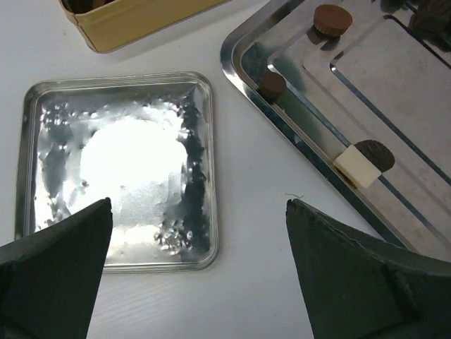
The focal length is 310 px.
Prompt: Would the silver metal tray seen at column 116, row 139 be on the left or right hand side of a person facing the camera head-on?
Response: right

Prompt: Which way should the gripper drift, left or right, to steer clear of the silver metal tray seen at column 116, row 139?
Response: right

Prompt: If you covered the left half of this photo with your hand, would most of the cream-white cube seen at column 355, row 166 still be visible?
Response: yes

